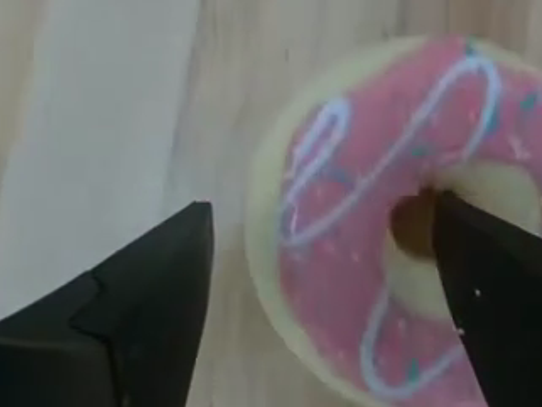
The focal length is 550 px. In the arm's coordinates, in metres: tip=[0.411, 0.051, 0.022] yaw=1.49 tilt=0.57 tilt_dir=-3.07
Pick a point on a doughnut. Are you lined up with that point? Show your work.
Doughnut: pixel (433, 115)
Spot straight below the gripper: (331, 223)
Offset right in the image ≈ 0.021 m
Offset up in the image ≈ 0.021 m
Image right, in the arm's axes = (cos(yaw), sin(yaw)) = (cos(1.49), sin(1.49)) = (0.081, 0.997)
Image up, in the arm's axes = (-sin(yaw), cos(yaw)) = (-0.997, 0.081)
Move = offset right × image right + offset up × image up = 0.021 × (0.081, 0.997) + 0.021 × (-0.997, 0.081) = (-0.019, 0.023) m
New position = tip + move = (0.411, 0.051) + (-0.019, 0.023) = (0.392, 0.074) m
Length of the move = √((-0.019)² + 0.023²) = 0.030 m
Lined up (within 0.02 m)? 0.030 ≥ 0.02, so no
